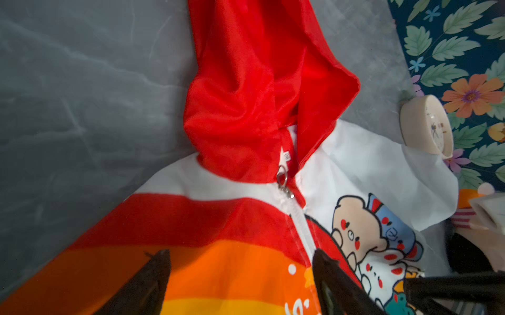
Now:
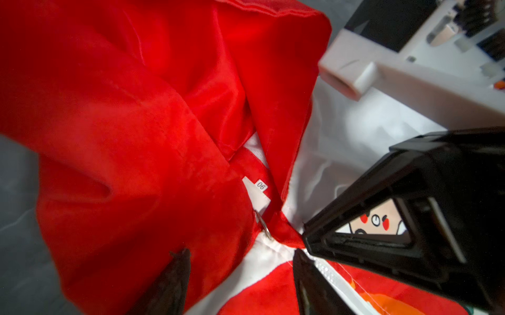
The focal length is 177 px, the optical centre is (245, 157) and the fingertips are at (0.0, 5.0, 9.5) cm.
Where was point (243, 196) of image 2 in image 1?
[278, 151]
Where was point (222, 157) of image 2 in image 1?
[276, 123]
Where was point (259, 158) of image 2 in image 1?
[292, 139]
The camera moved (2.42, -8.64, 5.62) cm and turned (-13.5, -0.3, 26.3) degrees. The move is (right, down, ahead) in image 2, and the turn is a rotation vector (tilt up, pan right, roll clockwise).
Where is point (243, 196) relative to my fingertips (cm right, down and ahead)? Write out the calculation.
Same point in image 1: (278, 151)
Lens distortion: small
Without the rotation = (278, 151) rotated by (13.5, 0.3, -26.3) degrees = (264, 94)
Disparity in y = 94 − 196 = -102 px
Pixels from centre = 94 − 157 = -63 px
Depth = (focal length × move down − pixels from centre × move ahead) ÷ disparity = (177 × (-8.64) − (-63) × 5.62) ÷ (-102) = (-1529.28 − (-354.06)) ÷ (-102) = -1175.22 ÷ (-102) = 11.5 cm
Right of the camera ≈ -0.1 cm
Down from the camera ≈ 2.4 cm
Offset = (right, down, depth) − fingertips = (-0.1, 2.4, 11.5) − (0.0, 5.0, 9.5) = (-0.1, -2.6, 2.0) cm
Between the fingers? no
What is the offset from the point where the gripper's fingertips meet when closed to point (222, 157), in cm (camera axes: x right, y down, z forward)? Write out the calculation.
Same point in image 1: (276, 123)
Lens distortion: small
Without the rotation = (276, 123) rotated by (13.5, 0.3, -26.3) degrees = (250, 66)
Disparity in y = 66 − 157 = -91 px
Pixels from centre = 66 − 157 = -91 px
Depth = (focal length × move down − pixels from centre × move ahead) ÷ disparity = (177 × (-8.64) − (-91) × 5.62) ÷ (-91) = (-1529.28 − (-511.42)) ÷ (-91) = -1017.86 ÷ (-91) = 11.2 cm
Right of the camera = (x − centre x) × depth ÷ focal length = (222 − 245) × 11.2 ÷ 177 = -1.5 cm
Down from the camera = (y − centre y) × depth ÷ focal length = (157 − 157) × 11.2 ÷ 177 = 0.0 cm
Offset = (right, down, depth) − fingertips = (-1.5, 0.0, 11.2) − (0.0, 5.0, 9.5) = (-1.5, -5.0, 1.7) cm
Between the fingers? no
